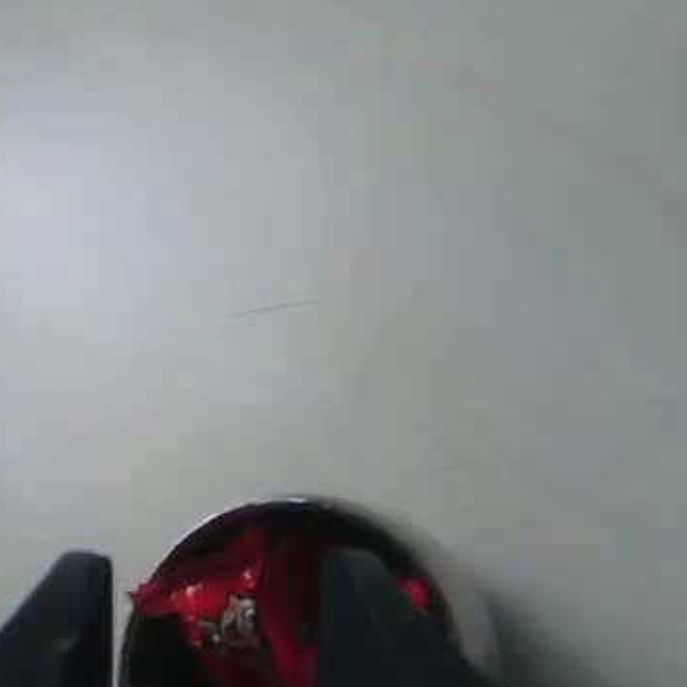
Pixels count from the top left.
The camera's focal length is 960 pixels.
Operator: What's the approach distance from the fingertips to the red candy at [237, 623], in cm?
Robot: 5.7
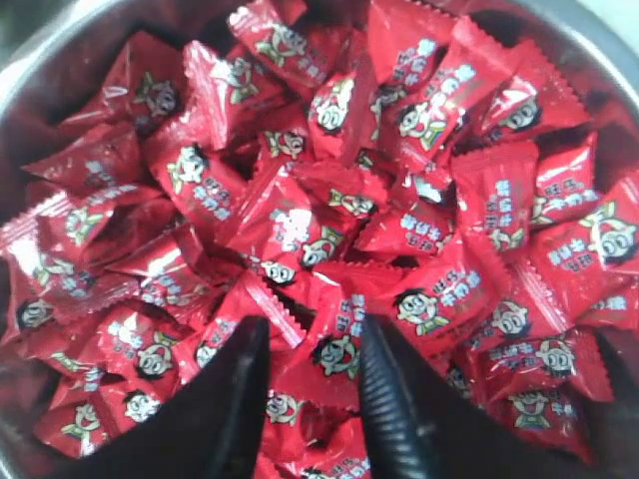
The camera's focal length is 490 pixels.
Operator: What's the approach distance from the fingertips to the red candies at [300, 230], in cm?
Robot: 3.4
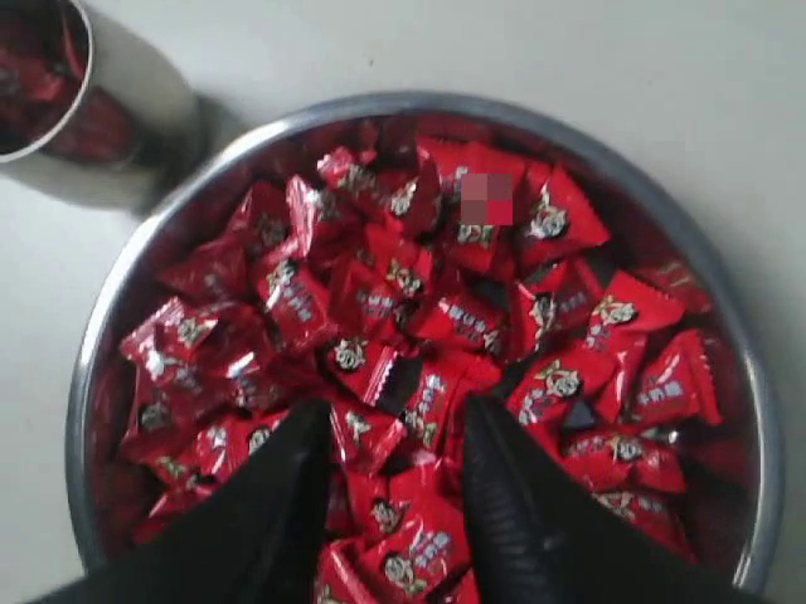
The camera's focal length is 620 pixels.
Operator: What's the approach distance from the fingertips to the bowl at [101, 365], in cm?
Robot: 10.3
